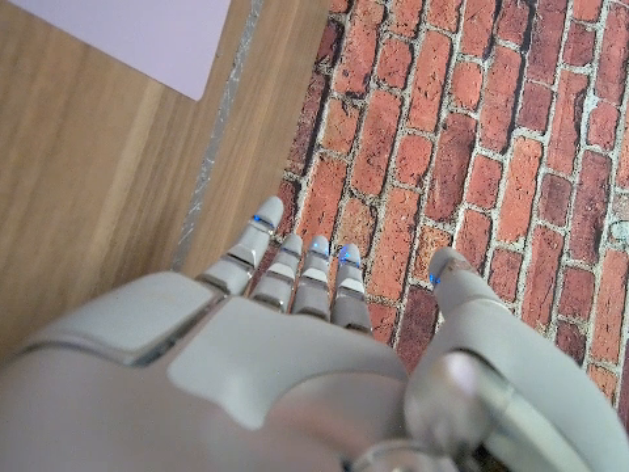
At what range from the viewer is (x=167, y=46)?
0.17 m

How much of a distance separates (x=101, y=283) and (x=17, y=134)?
79 mm

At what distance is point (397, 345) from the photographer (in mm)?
491

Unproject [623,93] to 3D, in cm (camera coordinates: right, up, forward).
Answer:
(60.1, 25.6, 51.2)

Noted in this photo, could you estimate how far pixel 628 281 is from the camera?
1.571 ft

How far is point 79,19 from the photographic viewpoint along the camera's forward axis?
0.12 metres

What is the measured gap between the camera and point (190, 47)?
187 millimetres

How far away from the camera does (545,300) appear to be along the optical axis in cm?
48.3

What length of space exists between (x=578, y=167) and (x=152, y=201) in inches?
26.71

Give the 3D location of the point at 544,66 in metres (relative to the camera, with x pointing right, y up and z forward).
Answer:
(0.443, 0.301, 0.524)

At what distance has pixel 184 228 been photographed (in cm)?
23.6

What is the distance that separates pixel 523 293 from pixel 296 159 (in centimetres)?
46.4

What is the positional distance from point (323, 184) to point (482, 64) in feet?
1.22

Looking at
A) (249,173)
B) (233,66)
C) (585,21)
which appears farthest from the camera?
(585,21)

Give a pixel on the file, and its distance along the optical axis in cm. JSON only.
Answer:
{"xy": [148, 37], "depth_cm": 15.5}

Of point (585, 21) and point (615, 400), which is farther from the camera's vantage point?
point (585, 21)

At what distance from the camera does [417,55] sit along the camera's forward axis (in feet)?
1.77

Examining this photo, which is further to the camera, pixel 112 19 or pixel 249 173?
pixel 249 173
